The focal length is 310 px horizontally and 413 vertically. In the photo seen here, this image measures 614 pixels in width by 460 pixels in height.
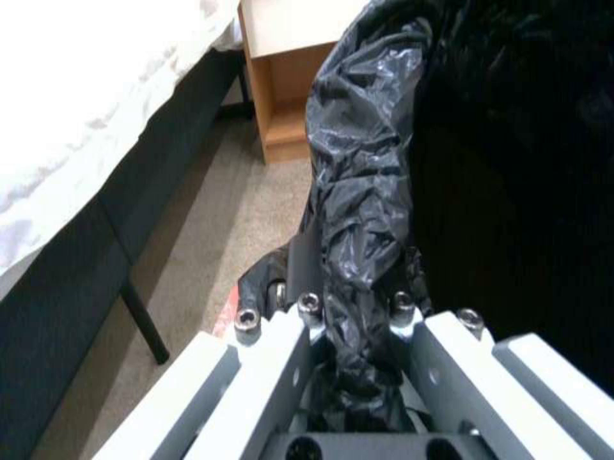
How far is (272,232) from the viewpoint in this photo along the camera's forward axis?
2.704ft

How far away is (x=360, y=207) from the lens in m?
0.101

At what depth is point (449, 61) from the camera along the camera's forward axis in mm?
144

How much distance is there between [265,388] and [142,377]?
25.23 inches

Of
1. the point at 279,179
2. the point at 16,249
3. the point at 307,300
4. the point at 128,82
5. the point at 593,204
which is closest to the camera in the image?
the point at 307,300

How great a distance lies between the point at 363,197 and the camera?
0.102 m

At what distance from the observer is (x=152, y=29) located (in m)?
0.500

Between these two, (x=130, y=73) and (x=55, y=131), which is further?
(x=130, y=73)

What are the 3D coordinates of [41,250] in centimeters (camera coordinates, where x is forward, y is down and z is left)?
(35.3, 1.8, 30.2)

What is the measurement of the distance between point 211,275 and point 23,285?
43.1cm

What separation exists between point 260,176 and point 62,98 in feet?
2.268

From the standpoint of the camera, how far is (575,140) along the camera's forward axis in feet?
0.502

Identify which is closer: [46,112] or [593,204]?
[593,204]

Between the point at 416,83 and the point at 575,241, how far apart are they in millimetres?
129

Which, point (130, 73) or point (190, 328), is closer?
point (130, 73)

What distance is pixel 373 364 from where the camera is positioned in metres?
0.091

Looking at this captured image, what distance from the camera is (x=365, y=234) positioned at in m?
0.098

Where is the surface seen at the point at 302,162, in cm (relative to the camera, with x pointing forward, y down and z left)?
(102.9, -16.4, 1.6)

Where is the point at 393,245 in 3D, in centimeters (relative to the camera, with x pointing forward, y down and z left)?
(9.8, 0.4, -2.7)

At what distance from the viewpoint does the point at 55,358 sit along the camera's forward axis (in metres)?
0.365

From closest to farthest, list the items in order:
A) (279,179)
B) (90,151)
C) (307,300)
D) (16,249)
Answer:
(307,300) → (16,249) → (90,151) → (279,179)

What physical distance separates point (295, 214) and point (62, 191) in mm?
574

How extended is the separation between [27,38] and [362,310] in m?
0.397
